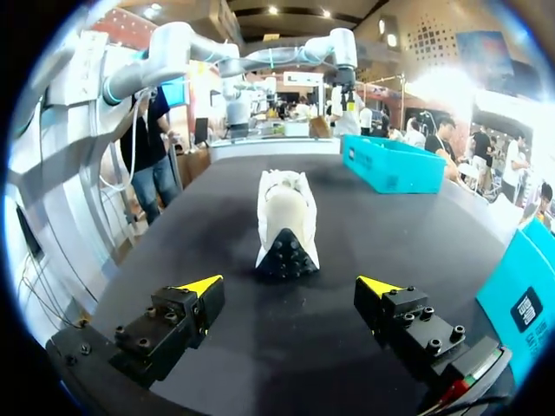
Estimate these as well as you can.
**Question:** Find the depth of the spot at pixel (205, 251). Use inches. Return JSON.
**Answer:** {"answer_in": 11.8}

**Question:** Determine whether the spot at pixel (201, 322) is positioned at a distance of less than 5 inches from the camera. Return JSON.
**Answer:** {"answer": true}

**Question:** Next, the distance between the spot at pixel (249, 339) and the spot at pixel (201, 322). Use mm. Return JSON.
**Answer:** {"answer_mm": 125}

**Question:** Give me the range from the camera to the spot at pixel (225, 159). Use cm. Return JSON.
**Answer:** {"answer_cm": 95.7}

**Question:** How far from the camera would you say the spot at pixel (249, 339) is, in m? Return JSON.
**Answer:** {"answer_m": 0.167}

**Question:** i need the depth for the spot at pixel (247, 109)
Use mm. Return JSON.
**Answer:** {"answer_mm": 1877}

